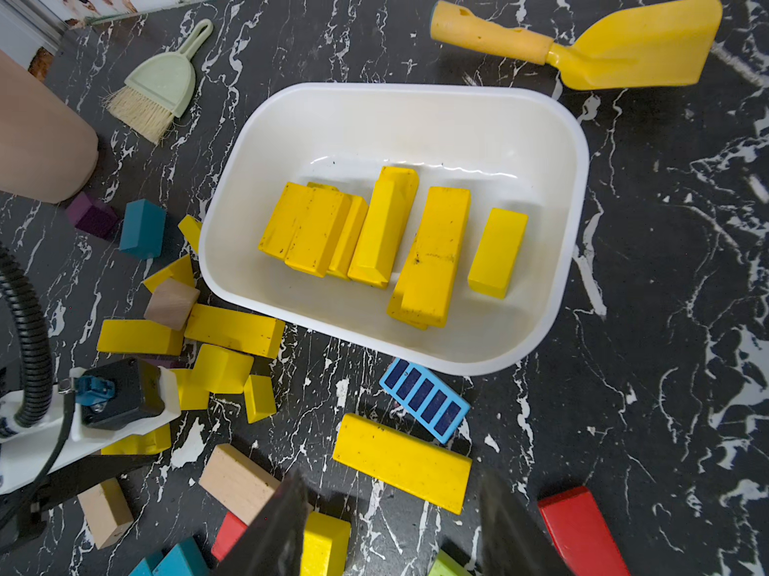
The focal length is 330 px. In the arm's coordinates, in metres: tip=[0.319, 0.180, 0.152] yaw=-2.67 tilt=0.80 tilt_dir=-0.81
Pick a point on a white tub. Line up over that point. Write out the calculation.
White tub: pixel (523, 133)
Where the gripper would land: (453, 444)
Offset right in the image ≈ 0.059 m
Offset up in the image ≈ 0.181 m
Image right, in the arm's axes = (cos(yaw), sin(yaw)) = (cos(-2.67), sin(-2.67)) = (-0.891, -0.454)
Image up, in the arm's axes = (-sin(yaw), cos(yaw)) = (0.454, -0.891)
Move = offset right × image right + offset up × image up = 0.059 × (-0.891, -0.454) + 0.181 × (0.454, -0.891) = (0.030, -0.188) m
Goal = tip + move = (0.319, 0.180) + (0.030, -0.188) = (0.349, -0.008) m
Distance to move = √(0.030² + (-0.188)²) = 0.190 m
Lined up to begin with (within 0.02 m)? 0.190 ≥ 0.02, so no
